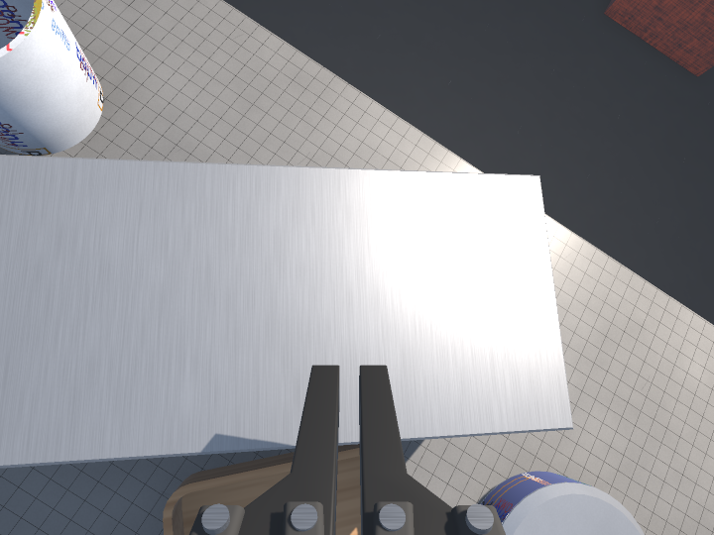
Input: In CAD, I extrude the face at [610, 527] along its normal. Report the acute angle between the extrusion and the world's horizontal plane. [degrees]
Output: 90°
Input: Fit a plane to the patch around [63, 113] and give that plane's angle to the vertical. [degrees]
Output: 1°
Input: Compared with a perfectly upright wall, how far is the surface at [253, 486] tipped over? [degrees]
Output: 90°
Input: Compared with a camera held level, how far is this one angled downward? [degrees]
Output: 74°
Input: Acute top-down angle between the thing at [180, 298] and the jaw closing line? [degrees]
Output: 2°
